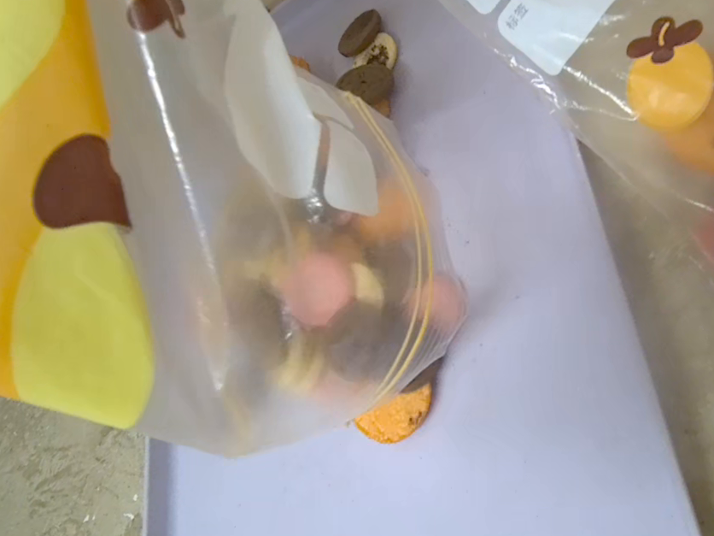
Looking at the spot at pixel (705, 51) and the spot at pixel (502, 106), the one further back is the spot at pixel (502, 106).
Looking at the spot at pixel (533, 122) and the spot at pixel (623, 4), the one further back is the spot at pixel (533, 122).
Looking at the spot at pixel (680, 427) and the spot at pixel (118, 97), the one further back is the spot at pixel (680, 427).
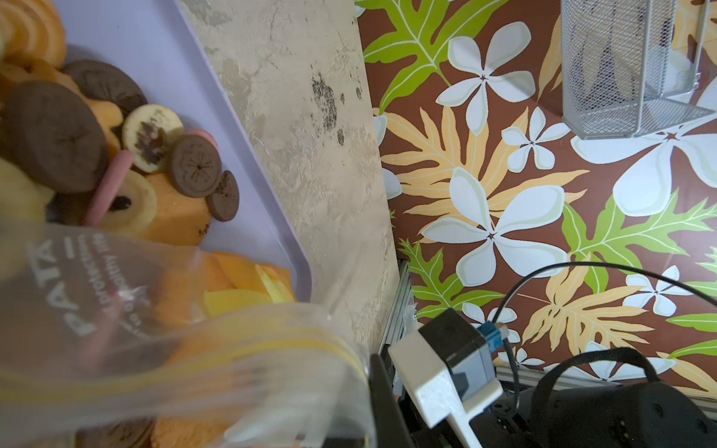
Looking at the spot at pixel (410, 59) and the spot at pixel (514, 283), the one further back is the spot at pixel (514, 283).
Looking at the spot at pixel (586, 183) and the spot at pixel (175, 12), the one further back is the spot at pixel (586, 183).
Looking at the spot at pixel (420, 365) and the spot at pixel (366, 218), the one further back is the spot at pixel (366, 218).
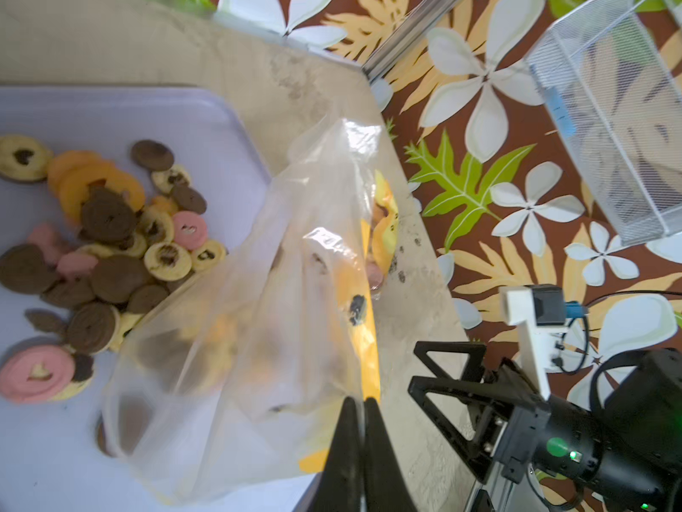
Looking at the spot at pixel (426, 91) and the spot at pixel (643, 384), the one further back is the spot at pixel (426, 91).
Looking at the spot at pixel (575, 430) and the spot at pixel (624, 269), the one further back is the spot at pixel (624, 269).
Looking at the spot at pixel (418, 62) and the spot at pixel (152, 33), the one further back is the spot at pixel (418, 62).
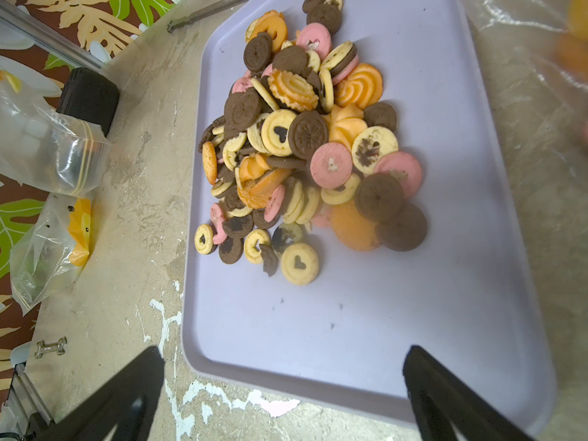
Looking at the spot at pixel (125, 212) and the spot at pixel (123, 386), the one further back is the spot at pixel (125, 212).
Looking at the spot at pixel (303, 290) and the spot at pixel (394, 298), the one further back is the spot at pixel (303, 290).
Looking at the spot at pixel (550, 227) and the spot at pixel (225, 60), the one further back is the spot at pixel (225, 60).
